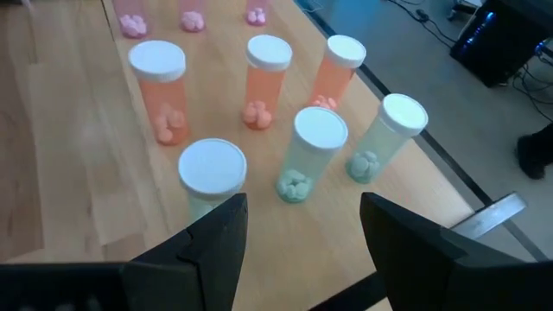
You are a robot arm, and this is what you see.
Where does the orange bottle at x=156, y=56 lie, in cm, relative to the point between the gripper's closed fingertips? Use camera axes x right, y down, z forward. [-7.4, -6.8, 3.1]
